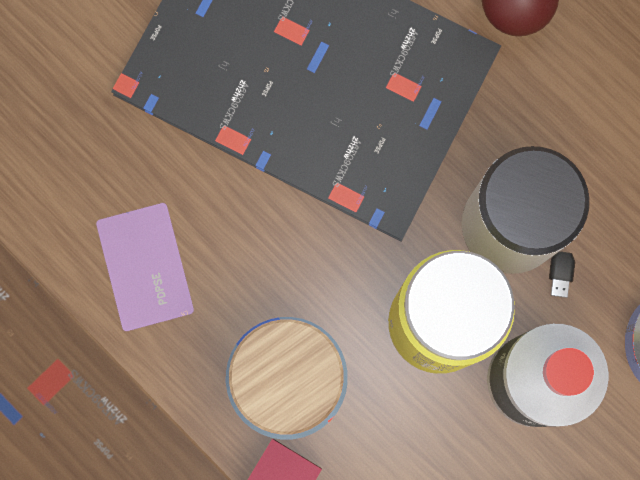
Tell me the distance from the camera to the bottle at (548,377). Depth: 82.1cm.
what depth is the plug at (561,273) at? It's roughly 96.2cm from the lens.
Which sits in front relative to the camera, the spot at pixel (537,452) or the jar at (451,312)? It looks like the jar at (451,312) is nearer.
